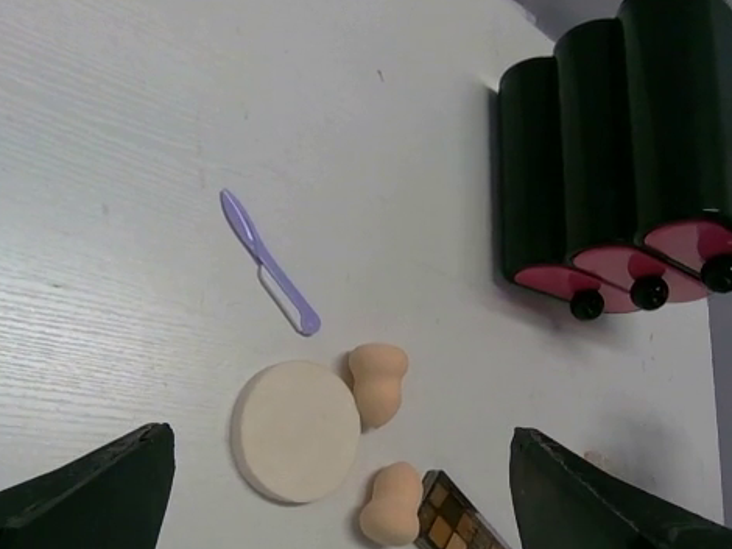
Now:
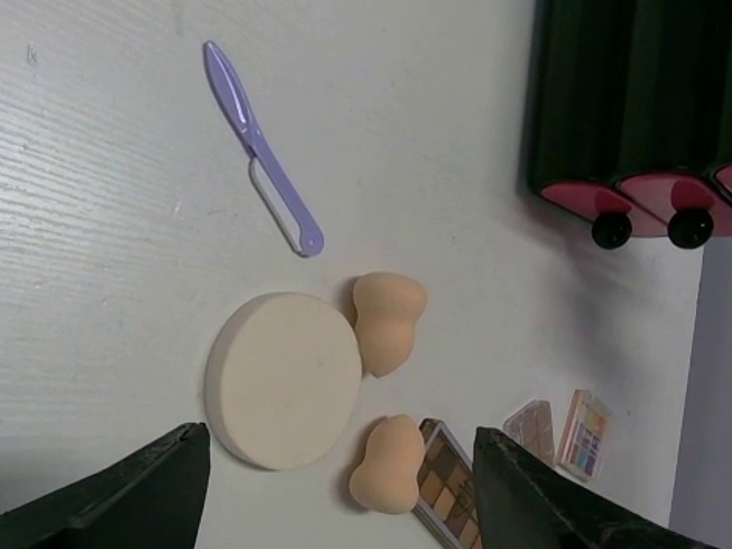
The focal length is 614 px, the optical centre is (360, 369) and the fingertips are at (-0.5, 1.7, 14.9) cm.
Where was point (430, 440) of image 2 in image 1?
[430, 485]
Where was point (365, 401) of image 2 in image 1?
[369, 452]
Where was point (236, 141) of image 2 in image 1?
[247, 253]
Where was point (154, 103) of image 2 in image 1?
[187, 232]
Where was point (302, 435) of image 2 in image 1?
[312, 473]
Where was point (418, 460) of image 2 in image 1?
[417, 496]
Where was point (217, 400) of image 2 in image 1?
[239, 442]
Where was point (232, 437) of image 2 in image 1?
[254, 473]
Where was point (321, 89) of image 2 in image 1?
[311, 214]
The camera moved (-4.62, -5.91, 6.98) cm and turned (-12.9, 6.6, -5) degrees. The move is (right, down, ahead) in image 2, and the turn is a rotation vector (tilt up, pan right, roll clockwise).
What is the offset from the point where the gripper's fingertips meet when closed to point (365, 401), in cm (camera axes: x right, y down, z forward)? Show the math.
Match in image 1: (369, 452)
Lens distortion: small
Without the rotation = (369, 452) rotated by (12.9, -6.6, 5) degrees = (297, 311)
Parallax in y = 311 - 401 = -90 px
Pixels from centre = 311 - 369 = -58 px
Depth = (focal length * move down - pixels from centre * move ahead) / parallax = (614 * (-5.91) - (-58) * 6.98) / (-90) = (-3628.74 - (-404.84)) / (-90) = -3223.9 / (-90) = 35.8 cm
Right of the camera = (x - centre x) * depth / focal length = (365 - 360) * 35.8 / 614 = 0.3 cm
Down from the camera = (y - centre y) * depth / focal length = (401 - 369) * 35.8 / 614 = 1.9 cm
Offset = (right, down, depth) - fingertips = (0.3, 1.9, 35.8) - (-0.5, 1.7, 14.9) = (0.8, 0.2, 20.9) cm
Between the fingers? no
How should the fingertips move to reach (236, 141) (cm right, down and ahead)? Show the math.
Match in image 1: (247, 253)
Lens distortion: small
Without the rotation = (247, 253) rotated by (12.9, -6.6, 5) degrees = (178, 81)
Parallax in y = 81 - 141 = -60 px
Pixels from centre = 81 - 369 = -288 px
Depth = (focal length * move down - pixels from centre * move ahead) / parallax = (614 * (-5.91) - (-288) * 6.98) / (-60) = (-3628.74 - (-2010.24)) / (-60) = -1618.5 / (-60) = 27.0 cm
Right of the camera = (x - centre x) * depth / focal length = (236 - 360) * 27.0 / 614 = -5.5 cm
Down from the camera = (y - centre y) * depth / focal length = (141 - 369) * 27.0 / 614 = -10.0 cm
Offset = (right, down, depth) - fingertips = (-5.5, -10.0, 27.0) - (-0.5, 1.7, 14.9) = (-5.0, -11.7, 12.1) cm
Between the fingers? no
